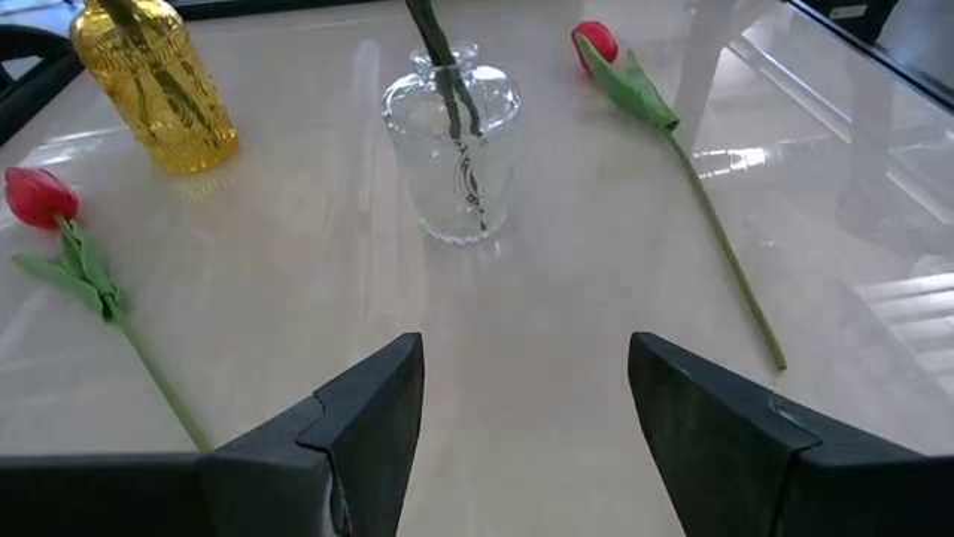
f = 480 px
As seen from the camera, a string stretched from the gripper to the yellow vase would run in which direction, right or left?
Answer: left
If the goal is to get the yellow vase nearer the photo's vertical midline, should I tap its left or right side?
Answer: left
